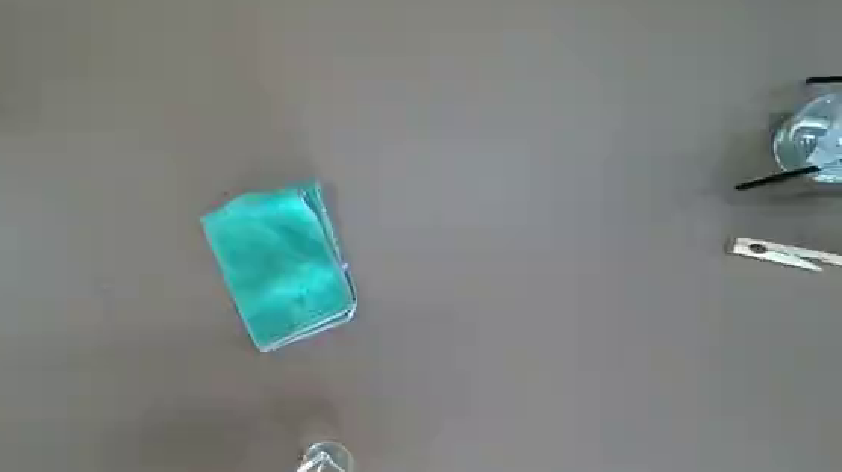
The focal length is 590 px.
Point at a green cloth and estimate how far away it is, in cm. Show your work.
Position in the image: (274, 245)
Opposite edges: (256, 193), (309, 335)
Size in pixels = √((309 − 256)² + (335 − 193)²) = 152 px
Physical size ≈ 14.7 cm
Depth = focal length × physical size / size in pixels = 590 × 14.7 / 152 = 57.1 cm
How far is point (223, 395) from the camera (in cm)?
60.7
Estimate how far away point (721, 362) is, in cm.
59.5
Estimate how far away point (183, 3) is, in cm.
55.4
